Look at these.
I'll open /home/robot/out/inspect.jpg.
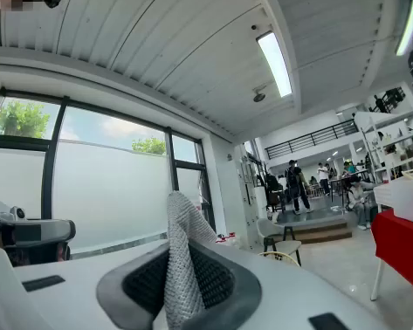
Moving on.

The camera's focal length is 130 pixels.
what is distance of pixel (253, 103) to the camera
Roughly 274 centimetres.
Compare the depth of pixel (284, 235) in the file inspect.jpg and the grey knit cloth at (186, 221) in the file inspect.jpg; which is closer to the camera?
The grey knit cloth at (186, 221) in the file inspect.jpg sits closer.
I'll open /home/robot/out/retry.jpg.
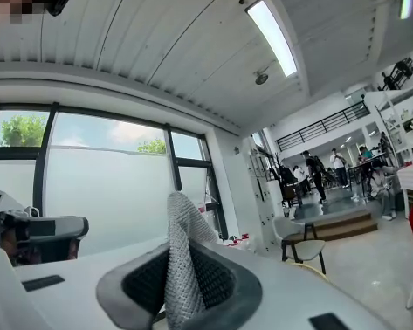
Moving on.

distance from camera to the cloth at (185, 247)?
9 centimetres or so.
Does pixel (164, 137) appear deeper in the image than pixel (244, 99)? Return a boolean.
False
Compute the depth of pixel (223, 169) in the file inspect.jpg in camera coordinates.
273 centimetres, roughly.
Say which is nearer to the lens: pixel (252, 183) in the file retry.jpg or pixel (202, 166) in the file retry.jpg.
Looks like pixel (252, 183) in the file retry.jpg.
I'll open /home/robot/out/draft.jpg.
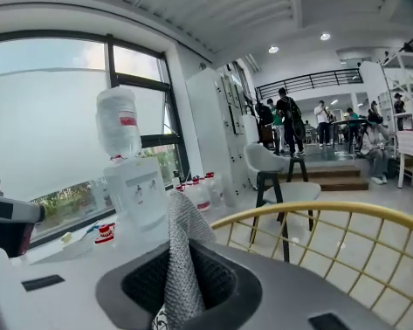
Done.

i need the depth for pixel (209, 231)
Estimated at 12 centimetres.
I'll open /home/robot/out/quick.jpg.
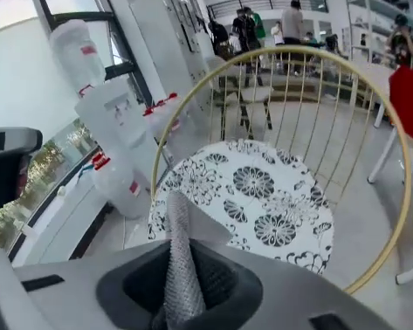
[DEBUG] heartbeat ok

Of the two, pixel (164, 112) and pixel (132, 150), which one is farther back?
Pixel (164, 112), I'd say.
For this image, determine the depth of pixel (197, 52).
The depth is 175 centimetres.
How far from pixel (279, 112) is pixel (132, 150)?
It's about 189 centimetres.
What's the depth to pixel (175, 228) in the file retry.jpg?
Looks like 9 centimetres.
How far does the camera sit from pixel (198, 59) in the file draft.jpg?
227 centimetres, roughly.
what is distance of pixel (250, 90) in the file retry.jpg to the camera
I'd estimate 242 centimetres.
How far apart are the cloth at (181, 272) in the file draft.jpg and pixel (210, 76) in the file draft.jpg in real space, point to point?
About 193 centimetres, straight-line.
